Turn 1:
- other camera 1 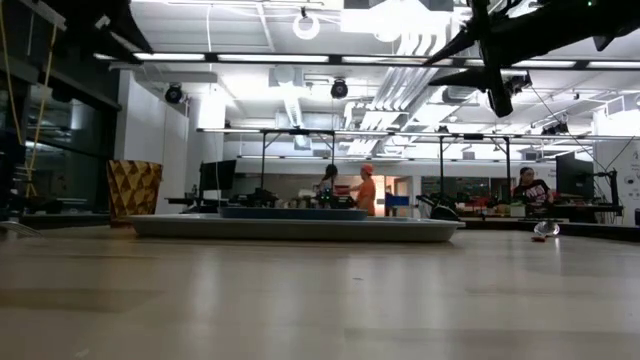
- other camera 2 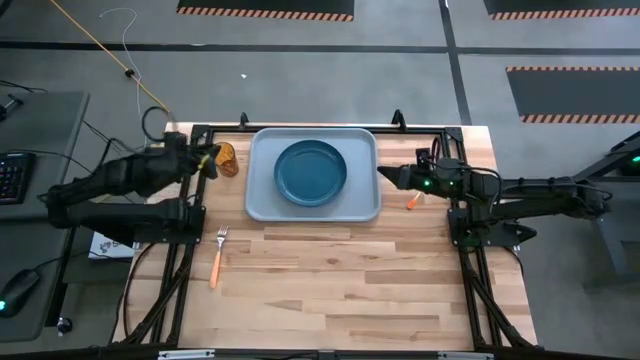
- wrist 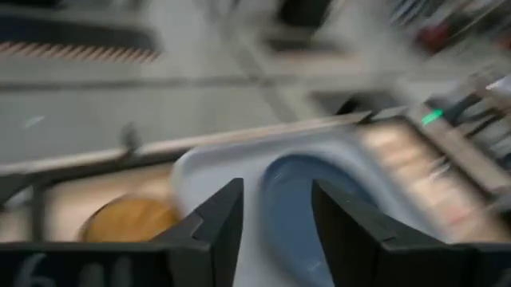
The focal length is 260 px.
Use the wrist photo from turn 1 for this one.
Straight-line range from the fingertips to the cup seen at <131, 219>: 304 millimetres.
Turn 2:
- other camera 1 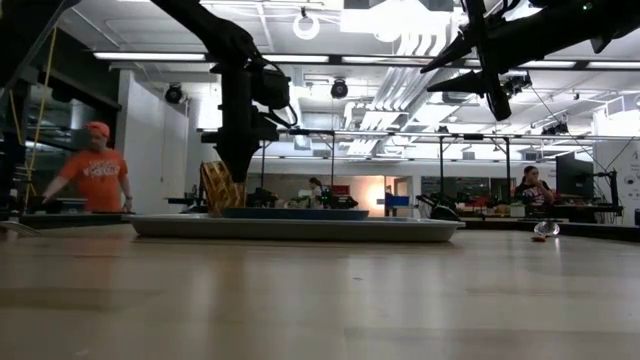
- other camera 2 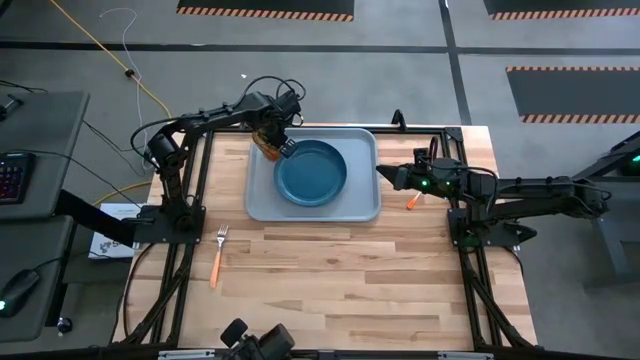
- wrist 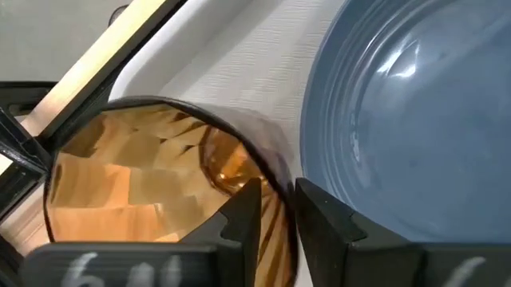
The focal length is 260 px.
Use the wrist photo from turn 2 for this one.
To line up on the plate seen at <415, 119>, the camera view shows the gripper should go up.
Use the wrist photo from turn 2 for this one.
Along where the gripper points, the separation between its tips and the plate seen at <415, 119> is 71 millimetres.
